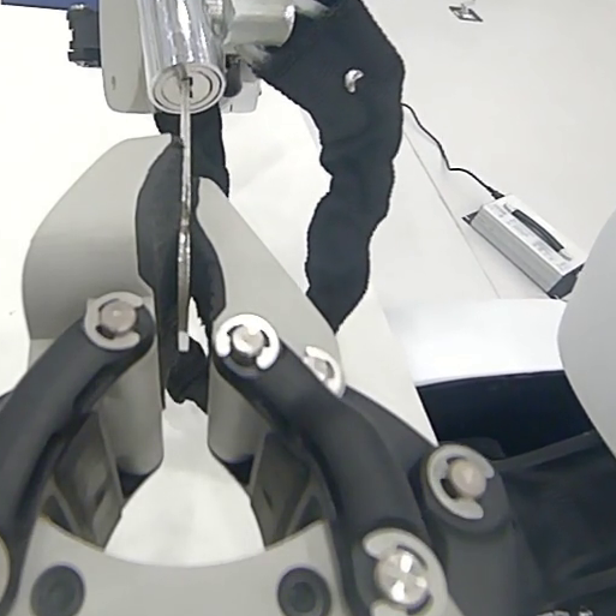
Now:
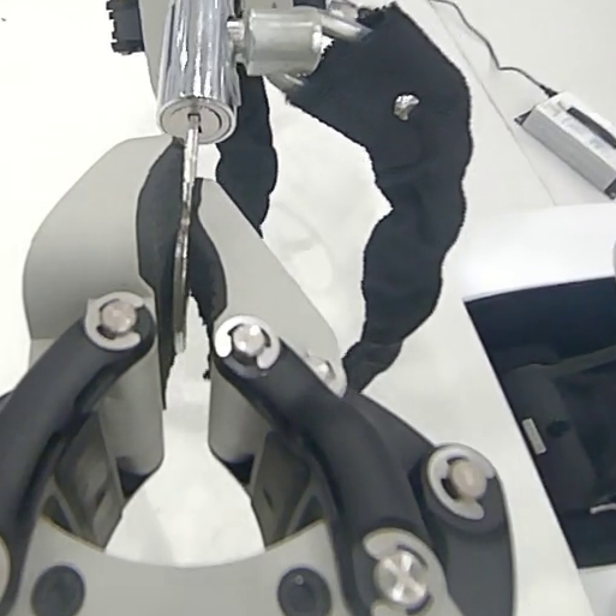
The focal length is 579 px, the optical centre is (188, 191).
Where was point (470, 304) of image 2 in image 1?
[420, 389]
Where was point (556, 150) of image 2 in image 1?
[502, 249]
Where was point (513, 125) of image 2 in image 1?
[461, 223]
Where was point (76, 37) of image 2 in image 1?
[41, 86]
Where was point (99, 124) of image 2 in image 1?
[53, 169]
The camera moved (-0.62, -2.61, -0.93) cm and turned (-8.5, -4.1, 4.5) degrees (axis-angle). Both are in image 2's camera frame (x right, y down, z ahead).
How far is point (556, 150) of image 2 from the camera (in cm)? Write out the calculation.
In image 1: (502, 249)
Lens distortion: too large to triangulate
Estimated depth ≈ 139.1 cm
